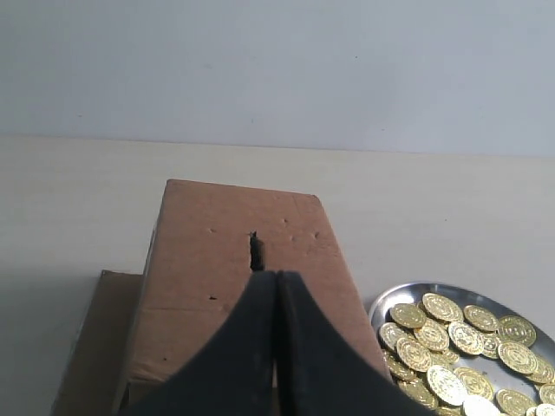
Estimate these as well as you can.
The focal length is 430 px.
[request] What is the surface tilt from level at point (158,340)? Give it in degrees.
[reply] Approx. 1 deg
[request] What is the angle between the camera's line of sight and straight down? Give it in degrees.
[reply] Approx. 59 deg
